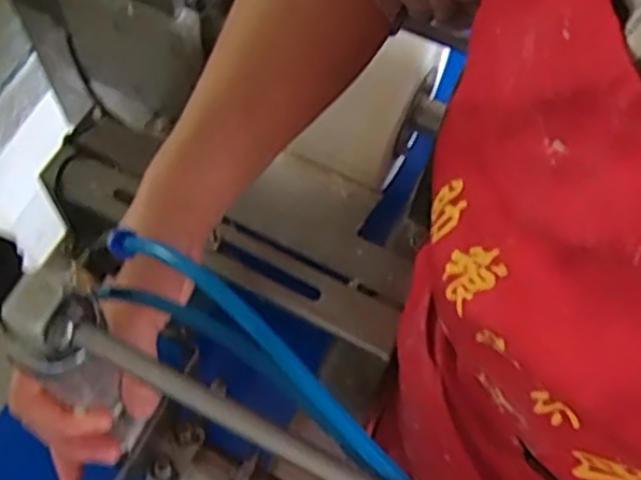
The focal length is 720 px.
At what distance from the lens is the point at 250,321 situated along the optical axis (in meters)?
0.24

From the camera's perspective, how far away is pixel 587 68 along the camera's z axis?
0.750ft

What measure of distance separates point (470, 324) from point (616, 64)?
0.14 metres

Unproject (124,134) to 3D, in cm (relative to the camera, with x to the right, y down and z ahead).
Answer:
(-16.4, -8.8, 59.0)

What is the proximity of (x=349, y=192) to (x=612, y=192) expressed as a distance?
1.154 feet

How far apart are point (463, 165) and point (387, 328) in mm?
174

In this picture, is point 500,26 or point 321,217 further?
point 321,217

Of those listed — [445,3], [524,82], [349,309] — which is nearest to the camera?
[524,82]

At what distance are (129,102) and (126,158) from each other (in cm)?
7.7

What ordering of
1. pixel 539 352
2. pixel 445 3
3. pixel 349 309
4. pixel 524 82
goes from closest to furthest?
pixel 524 82 < pixel 539 352 < pixel 445 3 < pixel 349 309

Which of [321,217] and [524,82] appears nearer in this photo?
[524,82]

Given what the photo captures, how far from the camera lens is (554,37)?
247 mm

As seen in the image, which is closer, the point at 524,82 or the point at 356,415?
the point at 524,82

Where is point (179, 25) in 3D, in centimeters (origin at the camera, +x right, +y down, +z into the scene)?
(-10.6, -16.1, 52.9)

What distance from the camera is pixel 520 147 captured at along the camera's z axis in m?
0.27

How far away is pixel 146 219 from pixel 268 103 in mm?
88

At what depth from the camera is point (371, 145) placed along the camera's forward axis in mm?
533

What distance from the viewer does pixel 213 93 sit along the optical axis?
37.0 cm

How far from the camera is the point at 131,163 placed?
58.0 cm

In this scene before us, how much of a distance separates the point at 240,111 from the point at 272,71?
2.7 cm

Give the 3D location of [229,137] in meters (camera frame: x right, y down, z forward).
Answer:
(-0.047, -0.053, 0.370)

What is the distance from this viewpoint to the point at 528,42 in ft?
0.86

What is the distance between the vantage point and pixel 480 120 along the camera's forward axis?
30.4cm
